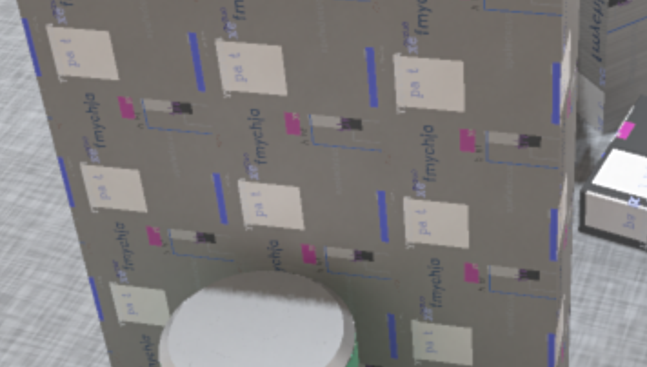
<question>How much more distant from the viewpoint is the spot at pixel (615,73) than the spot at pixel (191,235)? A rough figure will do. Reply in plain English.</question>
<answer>Depth difference is 19 centimetres.</answer>
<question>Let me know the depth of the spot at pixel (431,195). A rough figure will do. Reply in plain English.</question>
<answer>54 centimetres.</answer>
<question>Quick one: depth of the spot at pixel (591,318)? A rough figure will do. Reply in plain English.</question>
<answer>69 centimetres or so.</answer>
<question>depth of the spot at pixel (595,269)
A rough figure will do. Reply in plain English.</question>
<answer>The camera is 72 centimetres from the spot at pixel (595,269).</answer>
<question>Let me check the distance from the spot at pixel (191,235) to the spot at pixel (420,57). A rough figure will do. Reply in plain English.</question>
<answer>Looks like 14 centimetres.</answer>
